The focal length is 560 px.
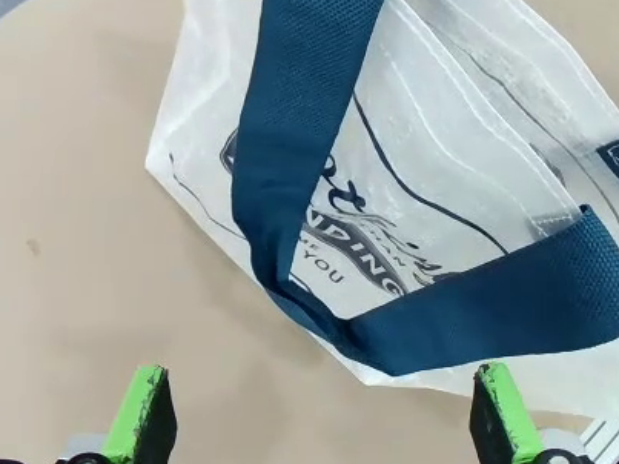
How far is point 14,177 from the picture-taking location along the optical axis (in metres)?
0.393

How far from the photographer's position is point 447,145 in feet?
0.541

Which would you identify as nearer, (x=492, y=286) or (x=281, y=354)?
(x=492, y=286)

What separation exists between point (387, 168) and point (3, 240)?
0.327m

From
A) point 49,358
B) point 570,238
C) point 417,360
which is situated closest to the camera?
point 570,238

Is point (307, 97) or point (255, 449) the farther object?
point (255, 449)

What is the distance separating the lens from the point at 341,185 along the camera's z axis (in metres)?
0.224

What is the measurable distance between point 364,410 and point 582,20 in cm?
43.5

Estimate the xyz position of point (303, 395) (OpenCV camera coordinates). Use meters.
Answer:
(-0.005, 0.122, 0.403)

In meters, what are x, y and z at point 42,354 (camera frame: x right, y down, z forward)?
(-0.200, 0.092, 0.378)

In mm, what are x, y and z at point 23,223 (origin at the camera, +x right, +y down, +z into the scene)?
(-219, -5, 389)

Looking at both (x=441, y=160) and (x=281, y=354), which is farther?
(x=281, y=354)

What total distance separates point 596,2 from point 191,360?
0.529 m

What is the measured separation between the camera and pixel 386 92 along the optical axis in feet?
0.561

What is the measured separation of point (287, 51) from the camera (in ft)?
0.576

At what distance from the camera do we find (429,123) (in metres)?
0.165

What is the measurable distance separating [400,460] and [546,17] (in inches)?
16.92

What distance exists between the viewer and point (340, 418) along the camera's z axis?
40.5 centimetres

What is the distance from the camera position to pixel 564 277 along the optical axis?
15.1cm

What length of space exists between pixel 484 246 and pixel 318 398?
0.832ft

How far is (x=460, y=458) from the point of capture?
413mm

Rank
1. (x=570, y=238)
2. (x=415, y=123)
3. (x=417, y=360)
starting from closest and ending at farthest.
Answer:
(x=570, y=238) → (x=415, y=123) → (x=417, y=360)

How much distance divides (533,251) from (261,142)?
112mm
